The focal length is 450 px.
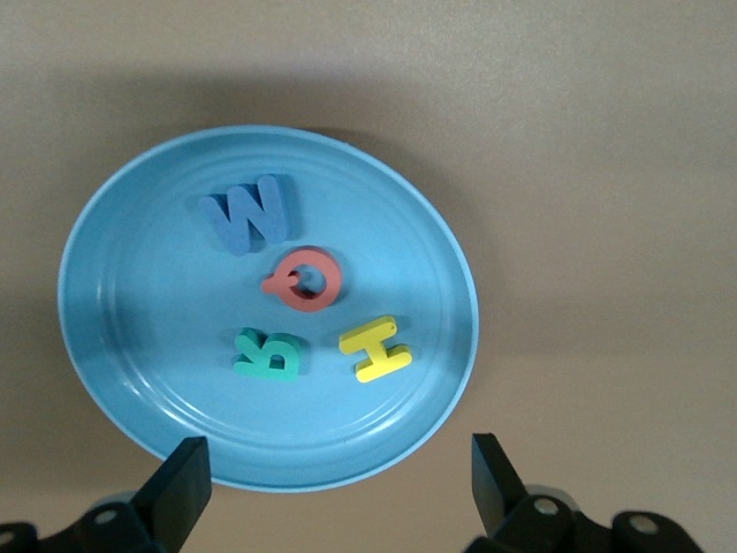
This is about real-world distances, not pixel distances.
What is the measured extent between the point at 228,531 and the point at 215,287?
0.182m

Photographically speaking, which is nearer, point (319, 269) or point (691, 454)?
point (319, 269)

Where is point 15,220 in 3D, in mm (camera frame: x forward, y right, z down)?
(213, -172, -28)

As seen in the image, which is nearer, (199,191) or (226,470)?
(199,191)

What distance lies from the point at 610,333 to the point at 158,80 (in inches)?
10.07

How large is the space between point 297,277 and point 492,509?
0.133 m

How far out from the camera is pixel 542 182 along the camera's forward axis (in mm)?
210

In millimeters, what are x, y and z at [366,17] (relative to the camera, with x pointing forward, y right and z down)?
(183, -2, -108)

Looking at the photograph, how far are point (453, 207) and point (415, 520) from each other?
0.693 ft

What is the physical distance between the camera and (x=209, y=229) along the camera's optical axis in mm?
212

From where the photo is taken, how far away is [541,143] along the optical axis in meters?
0.203

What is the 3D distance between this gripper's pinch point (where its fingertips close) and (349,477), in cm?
9.7

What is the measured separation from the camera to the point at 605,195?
0.212 meters

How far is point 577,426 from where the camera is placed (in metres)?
0.266

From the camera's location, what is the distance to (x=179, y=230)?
8.34 inches

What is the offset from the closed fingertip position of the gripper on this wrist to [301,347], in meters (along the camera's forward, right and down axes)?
(0.074, -0.026, -0.023)

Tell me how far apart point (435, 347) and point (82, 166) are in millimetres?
191

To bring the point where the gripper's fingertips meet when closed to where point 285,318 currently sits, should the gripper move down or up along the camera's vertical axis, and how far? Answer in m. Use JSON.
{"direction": "up", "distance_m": 0.039}

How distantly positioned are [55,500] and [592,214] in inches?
14.25

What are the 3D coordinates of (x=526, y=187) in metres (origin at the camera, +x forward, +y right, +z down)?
(0.210, 0.074, -0.043)

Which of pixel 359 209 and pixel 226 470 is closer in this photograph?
pixel 359 209

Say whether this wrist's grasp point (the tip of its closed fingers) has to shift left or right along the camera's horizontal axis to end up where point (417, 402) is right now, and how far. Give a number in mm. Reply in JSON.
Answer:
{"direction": "right", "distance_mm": 36}

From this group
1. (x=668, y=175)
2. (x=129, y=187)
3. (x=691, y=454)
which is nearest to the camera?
(x=129, y=187)

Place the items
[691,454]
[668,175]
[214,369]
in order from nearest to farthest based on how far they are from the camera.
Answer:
[668,175] → [214,369] → [691,454]

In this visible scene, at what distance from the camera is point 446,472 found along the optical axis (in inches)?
10.98

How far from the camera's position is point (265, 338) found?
9.27 inches

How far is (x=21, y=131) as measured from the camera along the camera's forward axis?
19.8 cm
